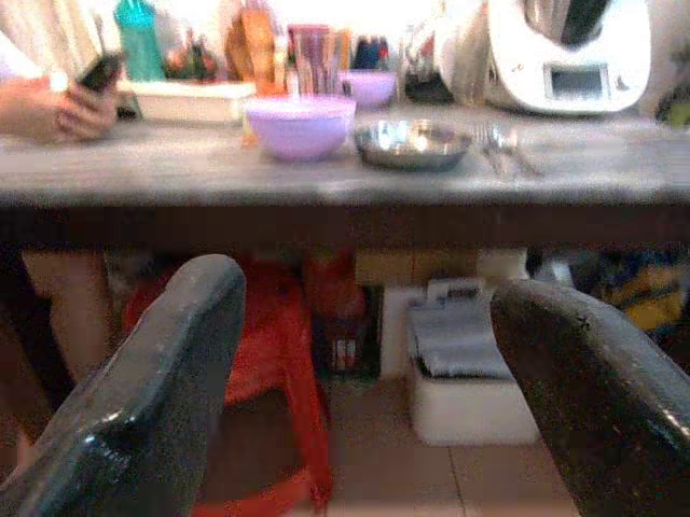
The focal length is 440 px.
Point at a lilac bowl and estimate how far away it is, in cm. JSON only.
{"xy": [305, 128], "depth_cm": 51.4}
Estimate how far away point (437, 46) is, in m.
0.986
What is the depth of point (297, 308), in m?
0.746
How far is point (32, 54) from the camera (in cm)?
98.3
